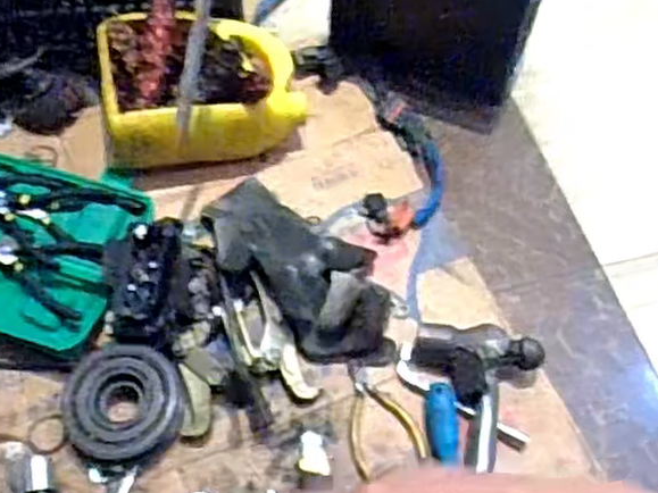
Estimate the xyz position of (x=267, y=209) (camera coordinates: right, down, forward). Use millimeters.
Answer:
(-69, -41, 911)

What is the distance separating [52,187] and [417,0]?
1.557 feet

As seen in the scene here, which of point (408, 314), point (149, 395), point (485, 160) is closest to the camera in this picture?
point (149, 395)

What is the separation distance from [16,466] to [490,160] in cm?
61.2

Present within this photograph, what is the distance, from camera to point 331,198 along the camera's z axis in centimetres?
93.2

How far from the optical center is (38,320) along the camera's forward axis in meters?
0.824

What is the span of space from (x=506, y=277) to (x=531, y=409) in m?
0.148

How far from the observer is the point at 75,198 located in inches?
35.70

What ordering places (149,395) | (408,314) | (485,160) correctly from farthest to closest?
(485,160) → (408,314) → (149,395)

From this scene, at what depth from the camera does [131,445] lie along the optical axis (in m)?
0.747

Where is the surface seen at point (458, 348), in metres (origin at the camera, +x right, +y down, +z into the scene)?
(0.126, 0.099, 0.807)

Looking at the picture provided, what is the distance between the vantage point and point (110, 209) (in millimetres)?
904

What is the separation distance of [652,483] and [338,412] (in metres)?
0.299

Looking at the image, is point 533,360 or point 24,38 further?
point 24,38

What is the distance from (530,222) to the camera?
93.0 cm

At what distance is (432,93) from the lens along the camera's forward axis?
38.78 inches

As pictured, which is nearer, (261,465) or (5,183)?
(261,465)

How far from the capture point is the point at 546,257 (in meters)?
0.902

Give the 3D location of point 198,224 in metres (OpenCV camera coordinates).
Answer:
(-0.146, -0.025, 0.906)

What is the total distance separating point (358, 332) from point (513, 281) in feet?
0.612

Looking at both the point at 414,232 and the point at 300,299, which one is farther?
the point at 414,232

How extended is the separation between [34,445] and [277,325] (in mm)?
263

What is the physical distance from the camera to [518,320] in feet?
2.800
